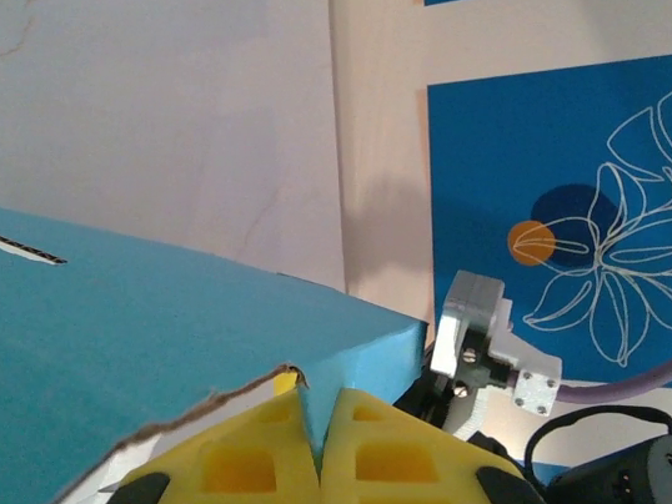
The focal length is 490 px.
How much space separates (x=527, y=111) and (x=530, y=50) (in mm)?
80

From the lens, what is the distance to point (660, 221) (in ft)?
2.069

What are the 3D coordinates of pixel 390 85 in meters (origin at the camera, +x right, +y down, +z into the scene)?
(0.079, -0.245, 0.717)

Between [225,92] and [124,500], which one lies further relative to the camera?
[225,92]

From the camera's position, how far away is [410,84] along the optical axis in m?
0.708

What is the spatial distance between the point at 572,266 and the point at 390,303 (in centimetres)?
25.8

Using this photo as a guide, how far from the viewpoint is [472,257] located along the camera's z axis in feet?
2.341

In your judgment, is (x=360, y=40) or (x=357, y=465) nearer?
(x=357, y=465)

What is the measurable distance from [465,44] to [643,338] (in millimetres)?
459

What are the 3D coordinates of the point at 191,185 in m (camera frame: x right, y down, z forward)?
(-0.117, -0.054, 0.391)

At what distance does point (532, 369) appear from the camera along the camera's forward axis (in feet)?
0.669

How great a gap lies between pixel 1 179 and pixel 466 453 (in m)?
0.265

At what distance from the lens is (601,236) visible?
65.5cm

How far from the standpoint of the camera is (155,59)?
34.9cm

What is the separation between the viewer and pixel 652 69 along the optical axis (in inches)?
24.19

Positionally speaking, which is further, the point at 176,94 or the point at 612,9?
the point at 612,9

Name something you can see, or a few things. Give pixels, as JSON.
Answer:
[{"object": "box", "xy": [103, 336]}]

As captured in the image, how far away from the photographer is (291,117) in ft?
1.858
